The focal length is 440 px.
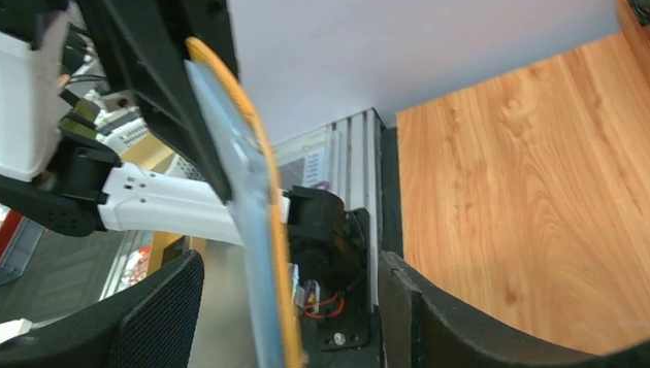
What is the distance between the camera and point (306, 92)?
0.748m

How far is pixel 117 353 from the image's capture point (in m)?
0.078

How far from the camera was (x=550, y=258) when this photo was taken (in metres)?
0.467

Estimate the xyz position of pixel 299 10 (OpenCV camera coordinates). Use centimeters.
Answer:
(-3.7, -24.5, 63.8)

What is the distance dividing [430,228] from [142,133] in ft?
2.351

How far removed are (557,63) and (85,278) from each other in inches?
105.13

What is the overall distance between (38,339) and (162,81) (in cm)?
14.3

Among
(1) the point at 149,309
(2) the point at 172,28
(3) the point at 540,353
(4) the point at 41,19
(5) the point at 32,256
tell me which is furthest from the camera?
(5) the point at 32,256

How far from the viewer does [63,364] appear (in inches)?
2.40

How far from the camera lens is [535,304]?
44.7 cm

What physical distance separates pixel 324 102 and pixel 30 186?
47.7cm

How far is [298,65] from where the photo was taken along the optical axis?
0.709m

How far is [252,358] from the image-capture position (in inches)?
22.68

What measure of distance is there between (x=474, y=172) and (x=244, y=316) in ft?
1.226

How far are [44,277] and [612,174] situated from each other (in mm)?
3217

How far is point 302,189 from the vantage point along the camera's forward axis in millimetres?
504

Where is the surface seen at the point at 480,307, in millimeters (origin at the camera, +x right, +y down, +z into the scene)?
(165, 132, 473)

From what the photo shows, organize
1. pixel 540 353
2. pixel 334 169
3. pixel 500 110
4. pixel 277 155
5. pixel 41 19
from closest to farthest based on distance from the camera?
pixel 540 353
pixel 41 19
pixel 500 110
pixel 334 169
pixel 277 155

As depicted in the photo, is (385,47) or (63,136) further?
(385,47)

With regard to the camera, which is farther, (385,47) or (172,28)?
(385,47)

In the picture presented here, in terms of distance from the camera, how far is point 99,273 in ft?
8.109

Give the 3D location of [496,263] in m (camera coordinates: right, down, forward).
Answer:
(0.189, 0.088, 0.493)

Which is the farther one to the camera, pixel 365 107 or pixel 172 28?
pixel 365 107
